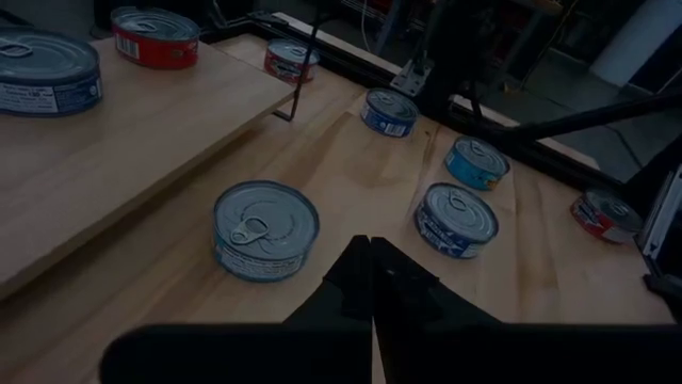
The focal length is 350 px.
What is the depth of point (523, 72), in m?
3.823
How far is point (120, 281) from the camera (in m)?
0.235
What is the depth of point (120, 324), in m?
0.215
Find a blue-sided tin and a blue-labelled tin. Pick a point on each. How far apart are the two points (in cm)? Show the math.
Blue-sided tin: at (266, 225), depth ≈ 27.4 cm
Blue-labelled tin: at (389, 113), depth ≈ 49.6 cm
Gap across the image ≈ 18.9 cm
Depth gap = 49.6 - 27.4 = 22.2 cm
Straight-line distance = sqrt(gap across the image^2 + depth gap^2) = sqrt(18.9^2 + 22.2^2) = 29.2 cm
